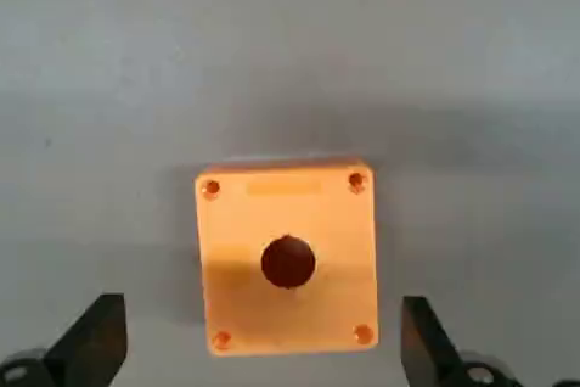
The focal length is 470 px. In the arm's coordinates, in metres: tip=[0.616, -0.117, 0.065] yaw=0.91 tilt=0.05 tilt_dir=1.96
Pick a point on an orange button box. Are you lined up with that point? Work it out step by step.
Orange button box: pixel (287, 254)
Where the gripper would land: (270, 264)
Offset right in the image ≈ 0.007 m
Offset up in the image ≈ 0.003 m
Image right, in the arm's axes = (cos(yaw), sin(yaw)) = (cos(0.91), sin(0.91)) = (0.614, 0.790)
Image up, in the arm's axes = (-sin(yaw), cos(yaw)) = (-0.790, 0.614)
Move = offset right * image right + offset up * image up = 0.007 * (0.614, 0.790) + 0.003 * (-0.790, 0.614) = (0.002, 0.007) m
Target = tip + move = (0.616, -0.117) + (0.002, 0.007) = (0.618, -0.110) m
Distance to move = sqrt(0.002^2 + 0.007^2) = 0.007 m
Lined up (within 0.02 m)? 0.007 < 0.02, so yes
